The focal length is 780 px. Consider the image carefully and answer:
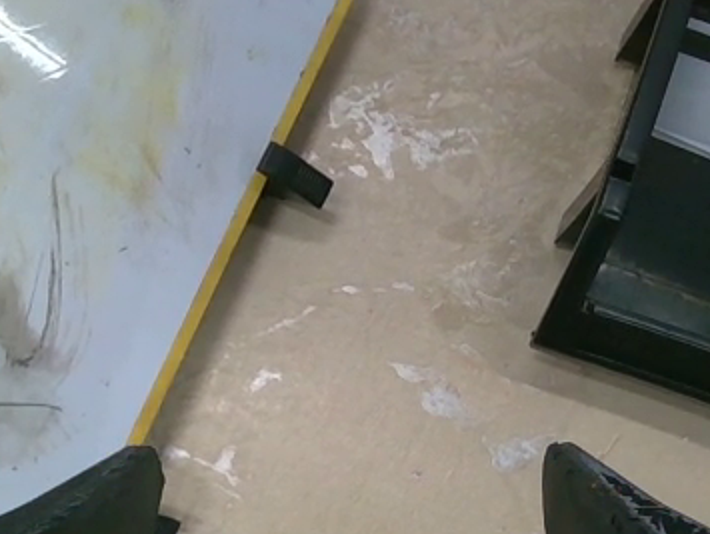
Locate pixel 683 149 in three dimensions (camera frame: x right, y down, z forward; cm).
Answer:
(14.4, -5.1, 33.8)

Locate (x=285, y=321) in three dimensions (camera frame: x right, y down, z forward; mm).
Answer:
(-29, 23, 330)

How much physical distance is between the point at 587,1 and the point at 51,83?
0.771 ft

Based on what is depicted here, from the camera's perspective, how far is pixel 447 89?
353 mm

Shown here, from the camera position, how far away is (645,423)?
31.5 centimetres

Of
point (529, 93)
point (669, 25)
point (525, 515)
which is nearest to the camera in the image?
point (669, 25)

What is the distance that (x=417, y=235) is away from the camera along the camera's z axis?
337 millimetres

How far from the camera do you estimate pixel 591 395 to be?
318 millimetres

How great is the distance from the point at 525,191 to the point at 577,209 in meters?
0.041

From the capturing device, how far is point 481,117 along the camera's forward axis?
350 millimetres

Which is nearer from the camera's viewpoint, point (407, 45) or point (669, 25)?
point (669, 25)

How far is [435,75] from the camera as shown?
35.5cm

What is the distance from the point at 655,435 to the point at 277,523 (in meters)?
0.160

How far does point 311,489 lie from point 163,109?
6.25 inches

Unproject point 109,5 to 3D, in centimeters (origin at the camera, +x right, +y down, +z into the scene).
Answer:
(-8.7, -9.3, 28.9)

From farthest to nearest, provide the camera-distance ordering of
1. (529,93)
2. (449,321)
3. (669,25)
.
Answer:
(529,93), (449,321), (669,25)

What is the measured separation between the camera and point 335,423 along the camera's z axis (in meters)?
0.319

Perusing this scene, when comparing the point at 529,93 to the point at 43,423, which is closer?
the point at 43,423

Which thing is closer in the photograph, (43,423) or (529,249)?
(43,423)

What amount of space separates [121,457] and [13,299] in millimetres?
162

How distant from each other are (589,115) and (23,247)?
23.9 cm

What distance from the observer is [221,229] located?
12.19 inches

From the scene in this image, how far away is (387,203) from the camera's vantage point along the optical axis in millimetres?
341
